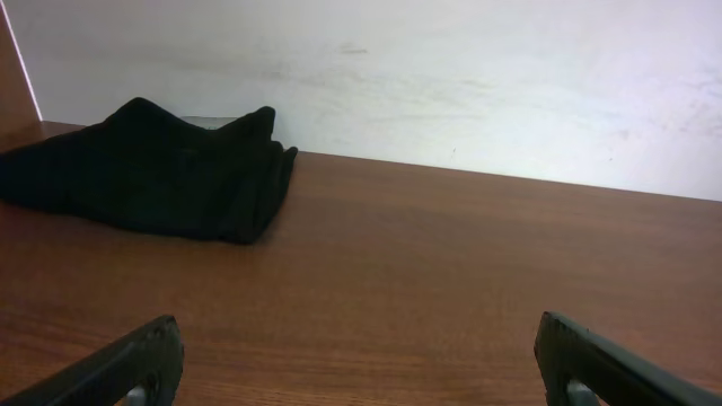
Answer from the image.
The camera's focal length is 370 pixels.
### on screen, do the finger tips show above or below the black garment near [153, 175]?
below

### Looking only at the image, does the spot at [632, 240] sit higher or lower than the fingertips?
higher

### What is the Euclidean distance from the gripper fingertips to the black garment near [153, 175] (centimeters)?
approx 44.1 cm

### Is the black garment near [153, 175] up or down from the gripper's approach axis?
down

